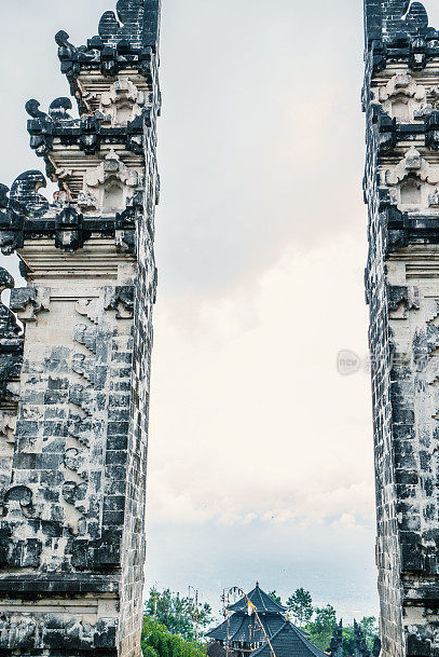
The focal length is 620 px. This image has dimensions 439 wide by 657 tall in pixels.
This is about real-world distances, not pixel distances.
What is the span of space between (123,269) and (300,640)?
19.3m

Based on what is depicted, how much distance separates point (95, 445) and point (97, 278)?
267 cm

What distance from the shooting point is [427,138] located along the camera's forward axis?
1024cm

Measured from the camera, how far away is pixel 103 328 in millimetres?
9519

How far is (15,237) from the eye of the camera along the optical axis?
9.86m

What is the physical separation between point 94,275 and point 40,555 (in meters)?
4.27

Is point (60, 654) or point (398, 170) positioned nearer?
point (60, 654)

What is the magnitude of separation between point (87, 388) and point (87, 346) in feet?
2.16

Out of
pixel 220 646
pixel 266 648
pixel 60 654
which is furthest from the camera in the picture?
pixel 220 646

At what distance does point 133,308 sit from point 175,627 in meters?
30.9

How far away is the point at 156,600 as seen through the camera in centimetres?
3342

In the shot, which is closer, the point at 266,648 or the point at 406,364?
the point at 406,364

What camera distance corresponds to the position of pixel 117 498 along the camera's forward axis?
8.59m

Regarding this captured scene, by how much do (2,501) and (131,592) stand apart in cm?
243

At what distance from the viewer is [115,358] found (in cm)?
935

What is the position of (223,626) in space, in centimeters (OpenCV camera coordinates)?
(21, 1456, 2950)

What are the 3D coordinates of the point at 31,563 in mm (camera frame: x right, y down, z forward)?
(-2618, 3280, 8463)

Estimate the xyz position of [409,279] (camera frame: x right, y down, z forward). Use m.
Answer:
(2.93, -0.74, 9.60)

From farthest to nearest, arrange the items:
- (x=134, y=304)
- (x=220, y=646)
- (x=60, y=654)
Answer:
(x=220, y=646)
(x=134, y=304)
(x=60, y=654)

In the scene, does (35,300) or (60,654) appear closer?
(60,654)

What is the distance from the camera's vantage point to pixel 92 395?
920 cm

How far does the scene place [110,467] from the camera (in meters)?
8.75

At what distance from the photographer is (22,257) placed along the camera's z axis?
10.0 metres
